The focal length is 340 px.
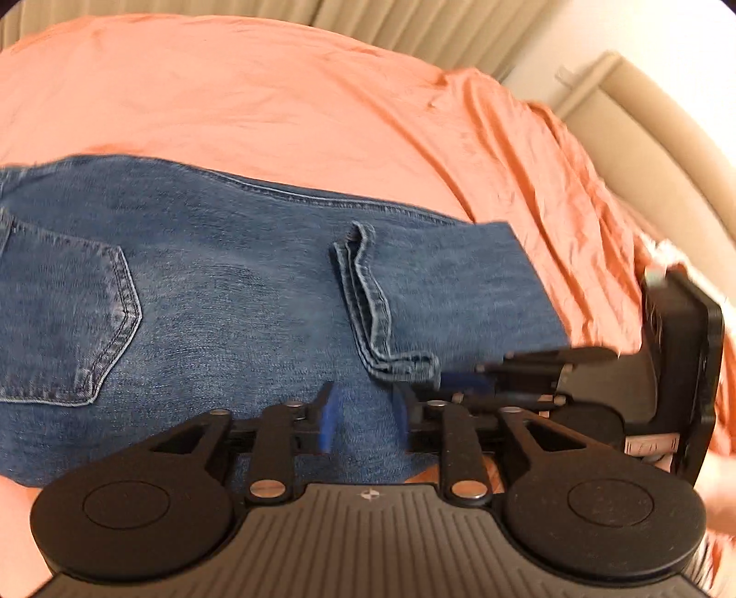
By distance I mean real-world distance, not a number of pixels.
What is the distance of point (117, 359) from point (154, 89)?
0.34m

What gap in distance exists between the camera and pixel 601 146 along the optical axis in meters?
1.16

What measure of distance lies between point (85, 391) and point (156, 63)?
1.441 feet

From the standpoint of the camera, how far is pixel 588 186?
2.143 feet

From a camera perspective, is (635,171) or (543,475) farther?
(635,171)

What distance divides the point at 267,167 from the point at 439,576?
32.3 centimetres

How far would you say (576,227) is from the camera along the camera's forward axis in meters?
0.56

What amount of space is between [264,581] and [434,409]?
77mm

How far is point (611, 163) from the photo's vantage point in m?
1.15

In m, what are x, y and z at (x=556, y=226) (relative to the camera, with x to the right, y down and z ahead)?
(0.300, -0.157, 0.519)

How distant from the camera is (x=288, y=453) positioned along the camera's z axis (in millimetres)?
78

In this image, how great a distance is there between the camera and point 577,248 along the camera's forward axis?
1.718 ft

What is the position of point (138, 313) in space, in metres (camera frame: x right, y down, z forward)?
(-0.134, -0.004, 0.161)

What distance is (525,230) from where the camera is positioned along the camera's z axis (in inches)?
18.62

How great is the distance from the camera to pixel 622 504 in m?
0.05

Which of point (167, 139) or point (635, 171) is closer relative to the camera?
point (167, 139)
